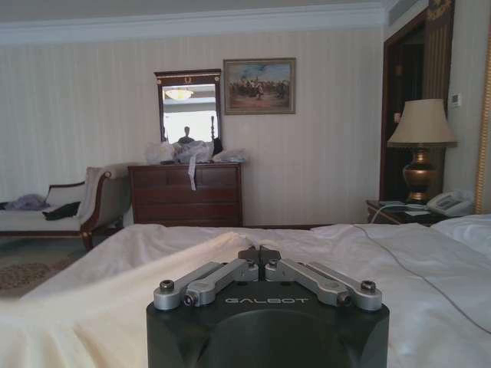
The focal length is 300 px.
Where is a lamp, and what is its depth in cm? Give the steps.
Location: (423, 129)
Edge pixels: (405, 179), (441, 100)
Span in pixels = √((441 - 405)² + (179 - 100)²) = 87 px
Physical span ≈ 58.3 cm
Distance = focal length × physical span / span in pixels = 300 × 58.3 / 87 = 201.0 cm
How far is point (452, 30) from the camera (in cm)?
212.6
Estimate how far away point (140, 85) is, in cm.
348.0
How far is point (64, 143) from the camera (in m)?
3.623
